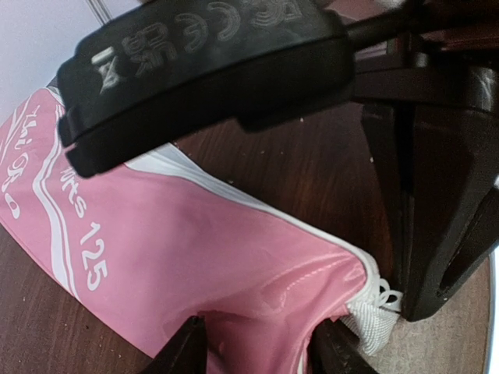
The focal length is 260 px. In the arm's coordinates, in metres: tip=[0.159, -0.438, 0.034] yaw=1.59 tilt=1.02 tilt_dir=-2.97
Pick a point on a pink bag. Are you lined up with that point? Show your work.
Pink bag: pixel (154, 243)
Where the gripper would land if it went straight down: (258, 330)
Error right in the picture ≈ -0.061 m
Error up in the picture ≈ 0.045 m
Picture right, in the arm's axes = (cos(yaw), sin(yaw)) = (cos(1.59), sin(1.59)) = (-0.019, 1.000)
Picture up, in the arm's axes = (-sin(yaw), cos(yaw)) = (-1.000, -0.019)
Move = error right · picture right + error up · picture up = -0.061 · (-0.019, 1.000) + 0.045 · (-1.000, -0.019) = (-0.044, -0.062) m
Goal = tip + move = (0.159, -0.438) + (-0.044, -0.062) = (0.115, -0.500) m
Distance to move = √((-0.044)² + (-0.062)²) = 0.076 m
Lined up (within 0.02 m)? 0.076 ≥ 0.02, so no
